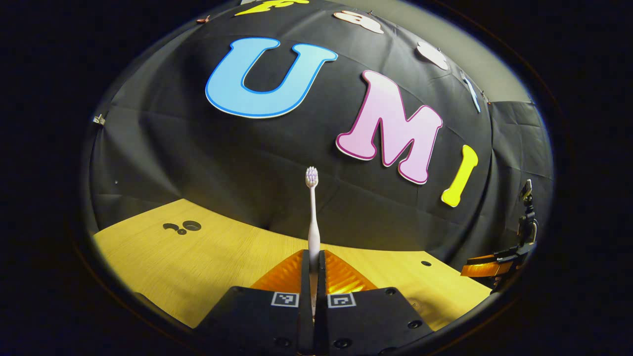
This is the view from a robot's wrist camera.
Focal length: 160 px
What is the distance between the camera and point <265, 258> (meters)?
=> Approximately 0.309 meters.
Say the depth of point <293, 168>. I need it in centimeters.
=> Approximately 38.7 centimeters.
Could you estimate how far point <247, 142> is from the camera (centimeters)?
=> Approximately 35.1 centimeters.
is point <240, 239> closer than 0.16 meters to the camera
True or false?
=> False.
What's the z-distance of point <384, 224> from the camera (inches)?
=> Approximately 18.7 inches.
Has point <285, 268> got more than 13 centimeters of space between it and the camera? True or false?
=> False.
